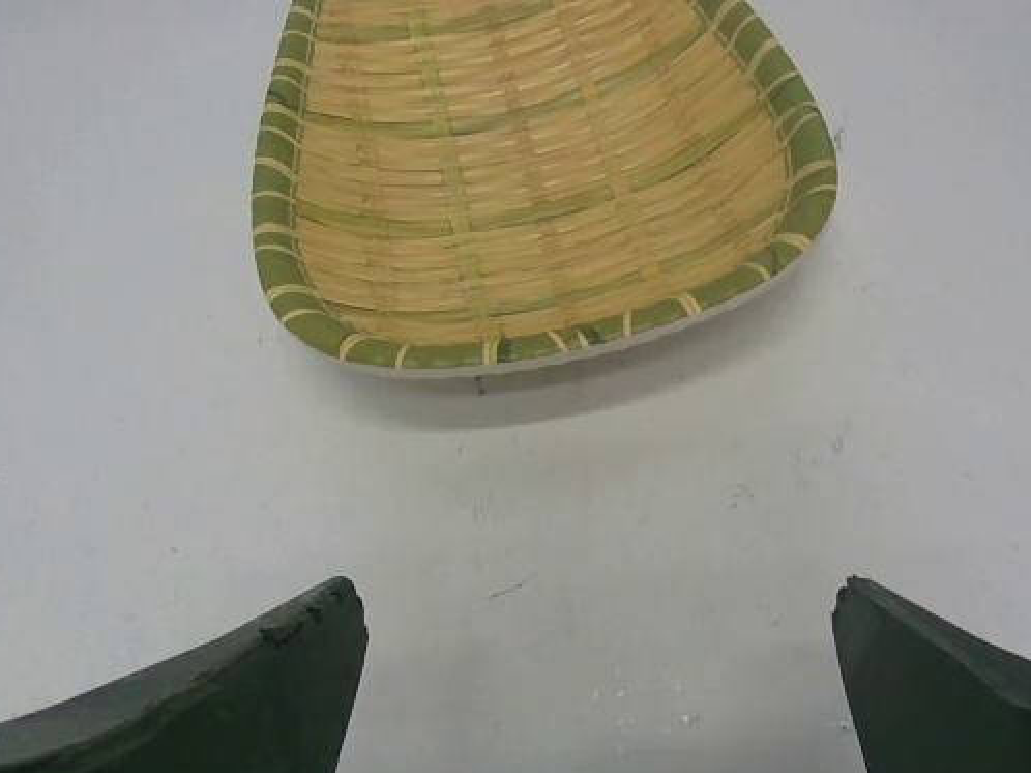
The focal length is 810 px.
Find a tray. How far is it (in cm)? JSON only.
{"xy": [545, 175], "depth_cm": 26.8}
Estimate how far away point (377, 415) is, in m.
0.238
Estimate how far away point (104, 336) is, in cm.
26.3
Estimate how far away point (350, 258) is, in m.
0.242
